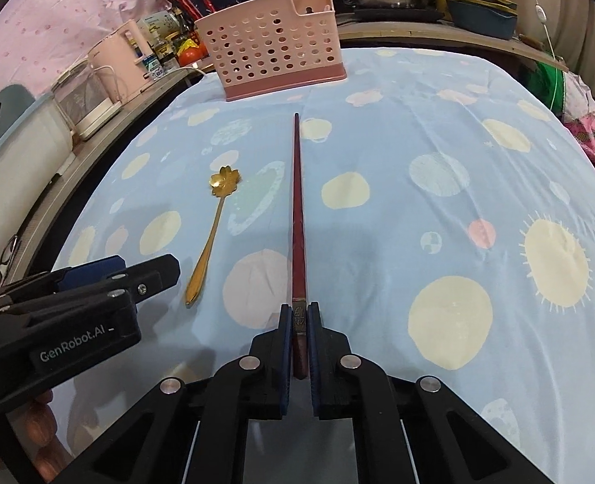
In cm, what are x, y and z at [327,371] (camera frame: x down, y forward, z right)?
(4.0, 7.2, 0.9)

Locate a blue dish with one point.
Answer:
[482, 15]

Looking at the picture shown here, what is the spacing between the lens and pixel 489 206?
0.436 ft

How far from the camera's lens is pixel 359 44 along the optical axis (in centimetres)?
46.8

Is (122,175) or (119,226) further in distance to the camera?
(122,175)

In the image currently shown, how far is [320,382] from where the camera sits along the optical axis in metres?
0.07

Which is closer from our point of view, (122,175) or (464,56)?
(122,175)

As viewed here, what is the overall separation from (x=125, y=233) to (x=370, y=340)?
0.24 meters

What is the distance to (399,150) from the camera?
7.13 inches

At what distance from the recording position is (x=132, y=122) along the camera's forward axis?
412mm

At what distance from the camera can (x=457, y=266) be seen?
0.393 feet

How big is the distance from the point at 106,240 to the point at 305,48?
33.5 cm

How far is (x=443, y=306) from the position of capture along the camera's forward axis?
11.1cm

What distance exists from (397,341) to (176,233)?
0.576 ft

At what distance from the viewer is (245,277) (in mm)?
150

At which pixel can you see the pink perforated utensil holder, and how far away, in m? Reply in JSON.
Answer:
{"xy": [272, 49], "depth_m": 0.272}

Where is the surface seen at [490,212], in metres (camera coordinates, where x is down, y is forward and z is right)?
(-0.020, 0.130, 0.124)

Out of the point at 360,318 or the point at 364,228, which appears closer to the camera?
the point at 360,318
